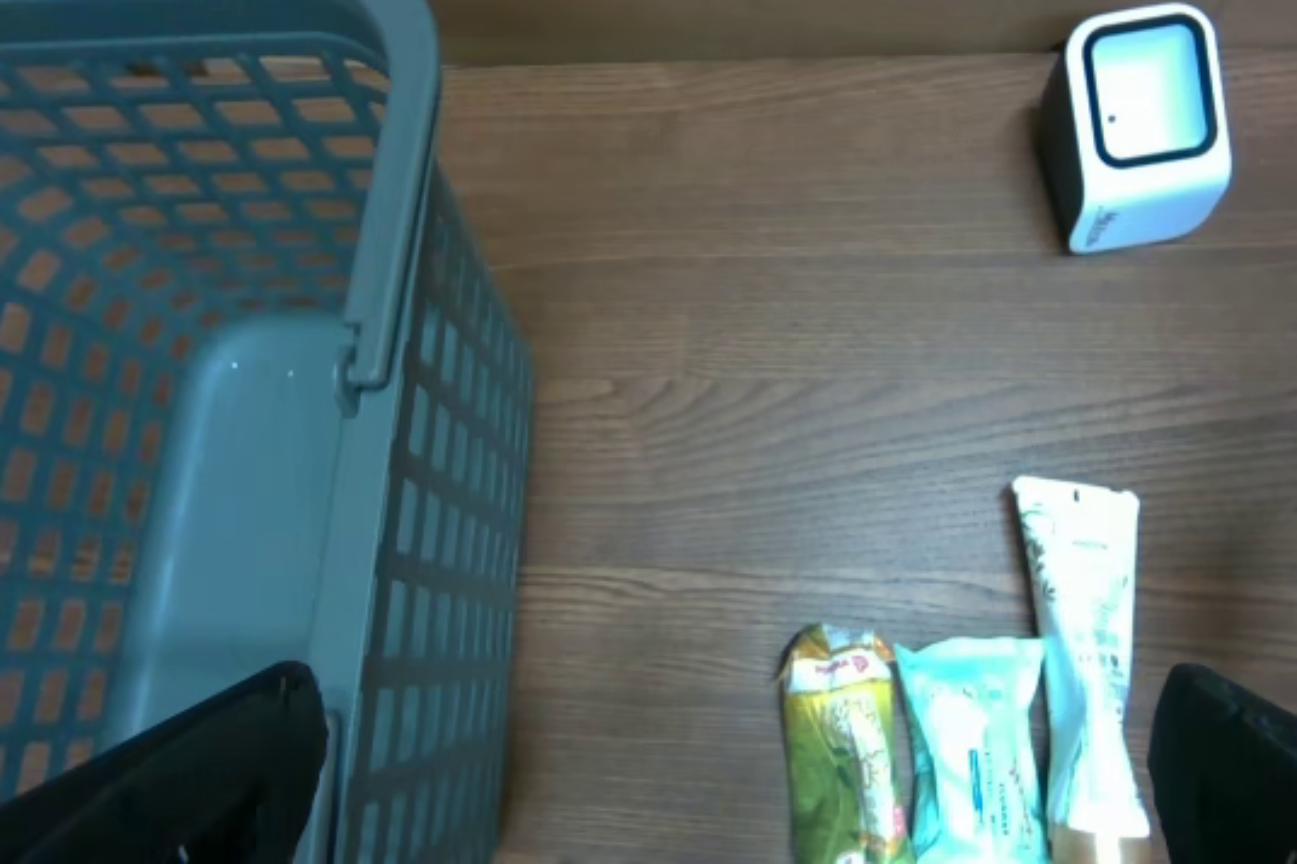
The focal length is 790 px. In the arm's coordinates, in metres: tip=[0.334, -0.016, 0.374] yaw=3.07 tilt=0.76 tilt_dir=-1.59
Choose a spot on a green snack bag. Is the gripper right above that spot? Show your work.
Green snack bag: at (836, 674)
Spot straight below the gripper: (753, 682)
Gap right in the image ~ 0.044 m
Gap up in the image ~ 0.005 m
Image right, in the arm's axes = (cos(yaw), sin(yaw)) = (cos(3.07), sin(3.07)) = (-0.997, 0.072)
Image up, in the arm's axes = (-sin(yaw), cos(yaw)) = (-0.072, -0.997)
Move = gap right * image right + gap up * image up = 0.044 * (-0.997, 0.072) + 0.005 * (-0.072, -0.997) = (-0.044, -0.002) m
Target = tip + move = (0.334, -0.016) + (-0.044, -0.002) = (0.290, -0.018) m
Distance to move = sqrt((-0.044)**2 + (-0.002)**2) = 0.044 m
Lined up (within 0.02 m)? 0.044 >= 0.02, so no
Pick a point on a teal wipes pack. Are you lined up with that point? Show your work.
Teal wipes pack: at (971, 678)
Spot straight below the gripper: (753, 682)
Gap right in the image ~ 0.119 m
Gap up in the image ~ 0.003 m
Image right, in the arm's axes = (cos(yaw), sin(yaw)) = (cos(3.07), sin(3.07)) = (-0.997, 0.072)
Image up, in the arm's axes = (-sin(yaw), cos(yaw)) = (-0.072, -0.997)
Move = gap right * image right + gap up * image up = 0.119 * (-0.997, 0.072) + 0.003 * (-0.072, -0.997) = (-0.119, 0.006) m
Target = tip + move = (0.334, -0.016) + (-0.119, 0.006) = (0.215, -0.010) m
Distance to move = sqrt((-0.119)**2 + 0.006**2) = 0.119 m
Lined up (within 0.02 m)? 0.119 >= 0.02, so no
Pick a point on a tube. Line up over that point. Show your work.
Tube: at (1078, 516)
Spot straight below the gripper: (753, 682)
Gap right in the image ~ 0.188 m
Gap up in the image ~ 0.092 m
Image right, in the arm's axes = (cos(yaw), sin(yaw)) = (cos(3.07), sin(3.07)) = (-0.997, 0.072)
Image up, in the arm's axes = (-sin(yaw), cos(yaw)) = (-0.072, -0.997)
Move = gap right * image right + gap up * image up = 0.188 * (-0.997, 0.072) + 0.092 * (-0.072, -0.997) = (-0.194, -0.078) m
Target = tip + move = (0.334, -0.016) + (-0.194, -0.078) = (0.140, -0.094) m
Distance to move = sqrt((-0.194)**2 + (-0.078)**2) = 0.209 m
Lined up before the move (within 0.02 m)? 0.209 >= 0.02, so no
